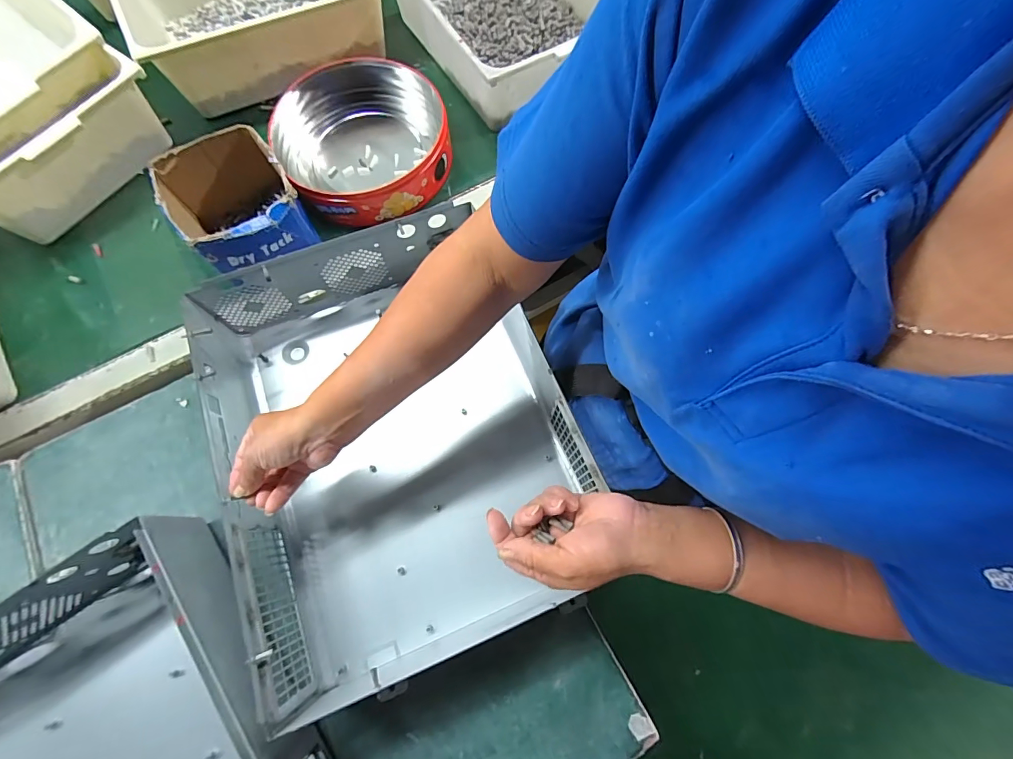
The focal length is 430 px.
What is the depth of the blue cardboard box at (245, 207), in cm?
55.0
